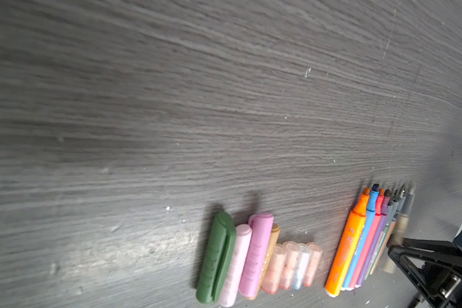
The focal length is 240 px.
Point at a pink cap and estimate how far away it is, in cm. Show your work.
Pixel: (227, 297)
Endpoints: (225, 306), (245, 224)
Size in pixels = √((245 − 225)² + (306 − 224)²) = 84 px
Physical size ≈ 5.8 cm
Depth = focal length × physical size ÷ size in pixels = 240 × 5.8 ÷ 84 = 16.6 cm
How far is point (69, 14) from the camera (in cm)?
8.3
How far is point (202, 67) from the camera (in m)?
0.114
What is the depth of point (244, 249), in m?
0.159
